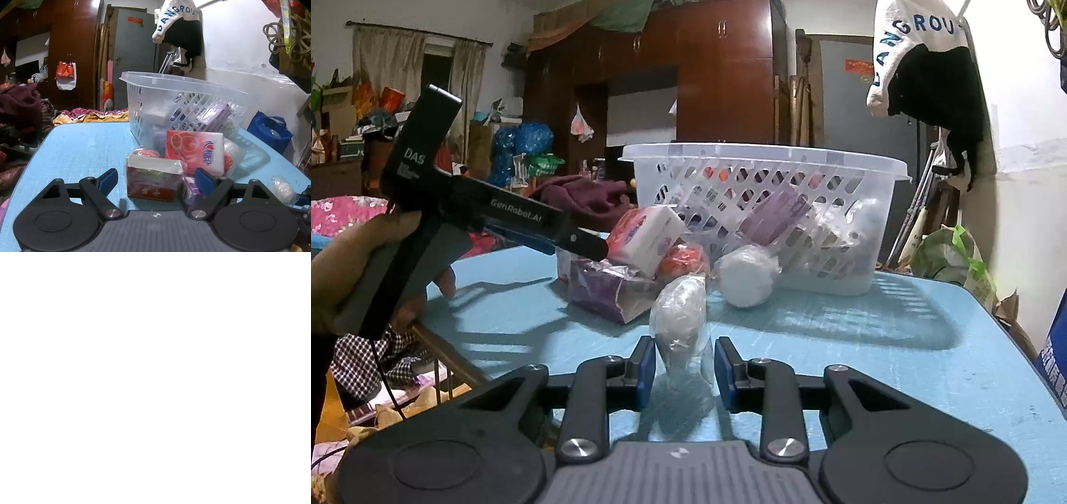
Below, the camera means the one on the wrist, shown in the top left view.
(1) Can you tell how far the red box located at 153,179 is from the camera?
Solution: From the lens, the red box located at 153,179 is about 15 centimeters away.
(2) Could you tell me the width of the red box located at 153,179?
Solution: The estimated width of the red box located at 153,179 is 6 centimeters.
